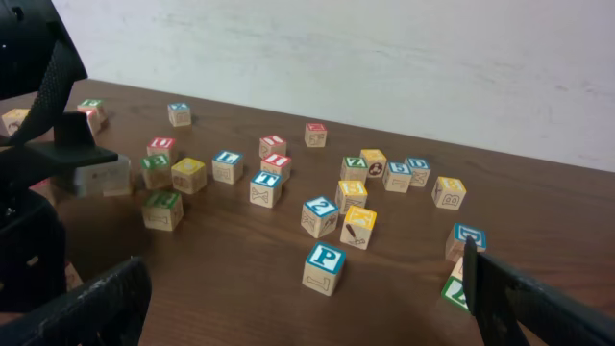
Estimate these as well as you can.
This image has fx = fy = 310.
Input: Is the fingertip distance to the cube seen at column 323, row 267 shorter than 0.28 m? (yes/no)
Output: Yes.
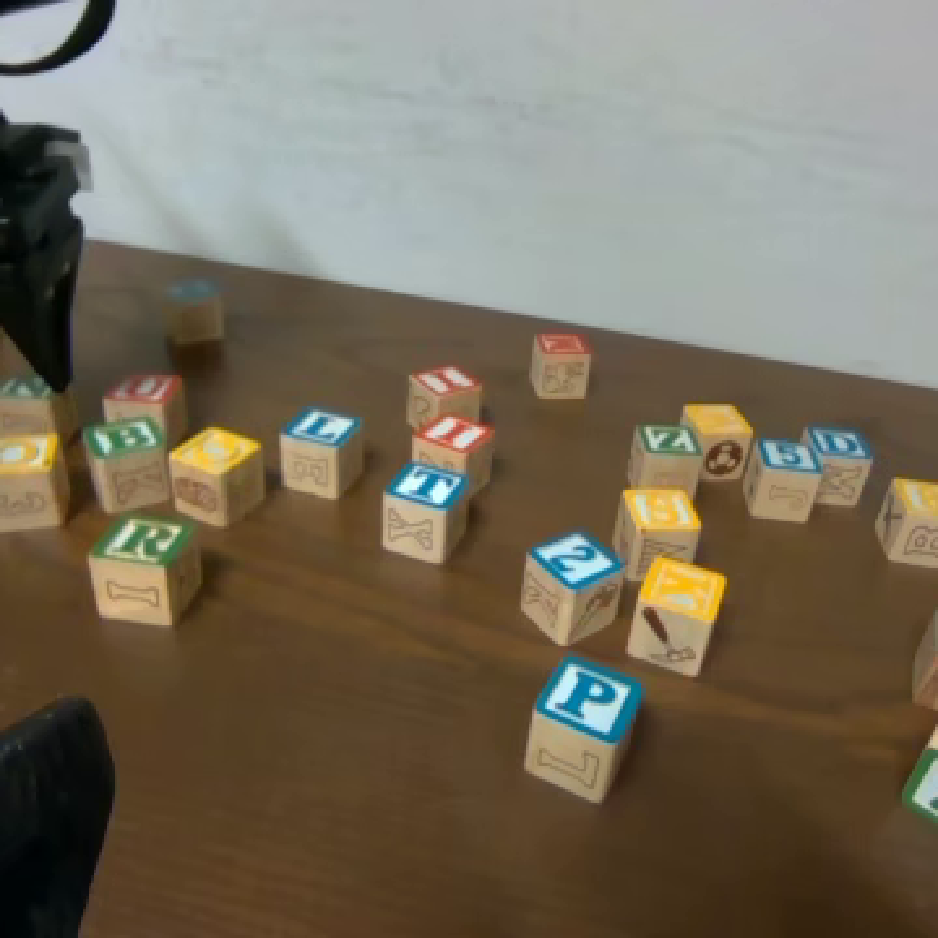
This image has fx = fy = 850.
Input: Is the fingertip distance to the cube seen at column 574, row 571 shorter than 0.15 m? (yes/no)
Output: No.
